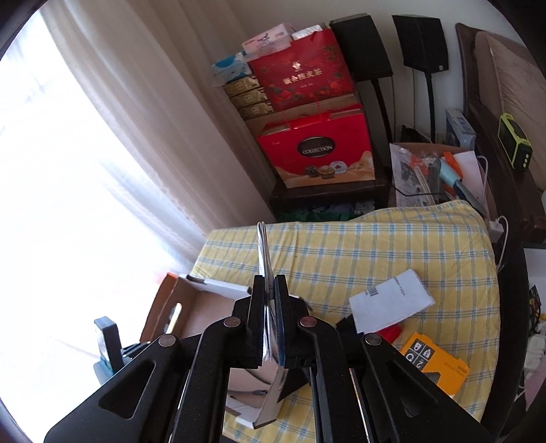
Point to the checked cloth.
(341, 259)

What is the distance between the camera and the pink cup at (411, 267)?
Pink cup not visible

